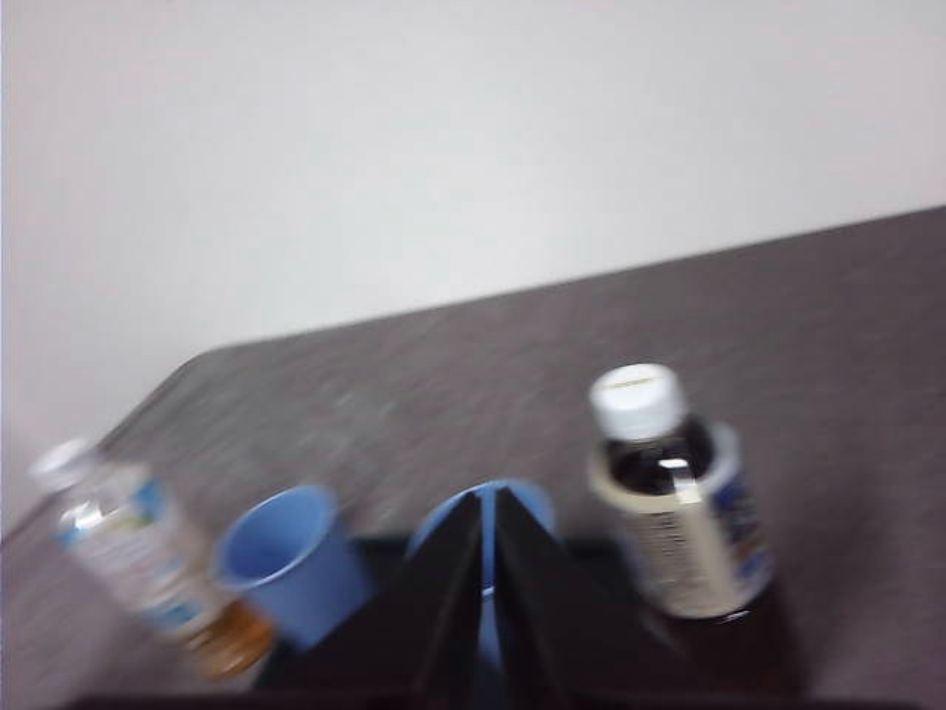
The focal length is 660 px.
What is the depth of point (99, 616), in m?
0.615
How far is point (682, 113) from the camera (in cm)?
67.7
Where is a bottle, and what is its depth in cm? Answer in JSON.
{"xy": [123, 528], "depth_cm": 42.8}
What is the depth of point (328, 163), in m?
0.820
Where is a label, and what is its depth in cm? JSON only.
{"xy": [701, 561], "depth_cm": 28.5}
